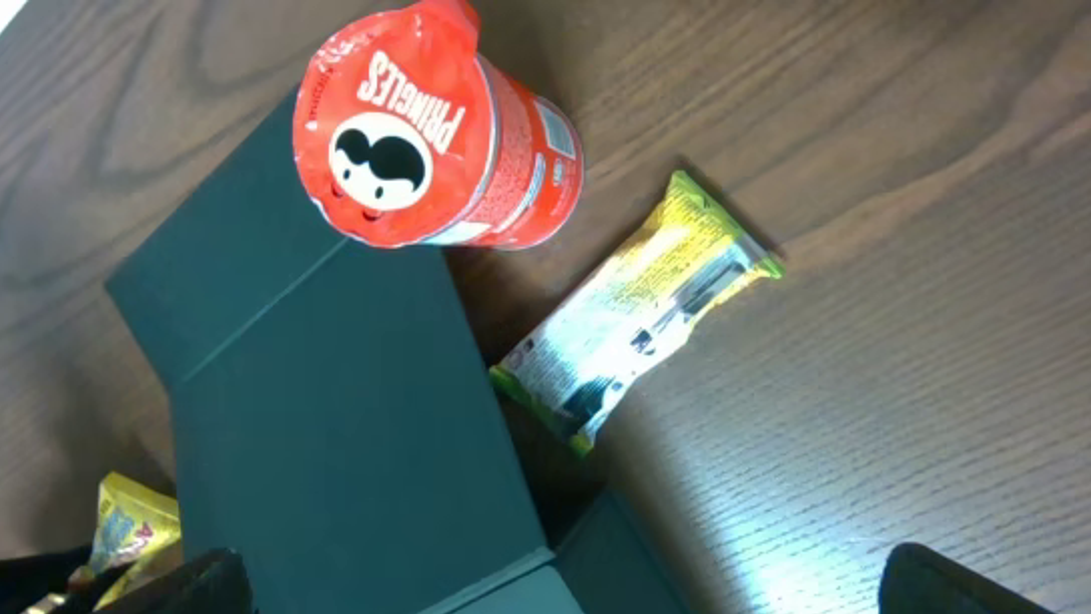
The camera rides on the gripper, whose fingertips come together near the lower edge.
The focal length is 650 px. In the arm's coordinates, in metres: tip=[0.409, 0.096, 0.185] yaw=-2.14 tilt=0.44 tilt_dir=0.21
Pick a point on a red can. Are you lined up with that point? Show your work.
Red can: at (438, 147)
Going straight down, the gripper lands at: (700, 386)
Error right in the picture ≈ -0.070 m
Error up in the picture ≈ 0.085 m
Picture right, in the arm's axes = (cos(yaw), sin(yaw)) = (cos(-2.14), sin(-2.14)) = (-0.539, -0.842)
Picture up, in the arm's axes = (-sin(yaw), cos(yaw)) = (0.842, -0.539)
Move = error right × picture right + error up × picture up = -0.070 × (-0.539, -0.842) + 0.085 × (0.842, -0.539) = (0.109, 0.013) m
New position = tip + move = (0.409, 0.096) + (0.109, 0.013) = (0.518, 0.109) m
Length of the move = √(0.109² + 0.013²) = 0.110 m
Lined up (within 0.02 m)? 0.110 ≥ 0.02, so no
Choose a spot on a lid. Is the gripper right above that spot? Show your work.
Lid: at (339, 442)
Going straight down, the gripper lands at: (700, 386)
Error right in the picture ≈ -0.151 m
Error up in the picture ≈ -0.026 m
Picture right, in the arm's axes = (cos(yaw), sin(yaw)) = (cos(-2.14), sin(-2.14)) = (-0.539, -0.842)
Picture up, in the arm's axes = (-sin(yaw), cos(yaw)) = (0.842, -0.539)
Move = error right × picture right + error up × picture up = -0.151 × (-0.539, -0.842) + (-0.026) × (0.842, -0.539) = (0.059, 0.141) m
New position = tip + move = (0.409, 0.096) + (0.059, 0.141) = (0.468, 0.237) m
Length of the move = √(0.059² + 0.141²) = 0.153 m
Lined up (within 0.02 m)? 0.153 ≥ 0.02, so no
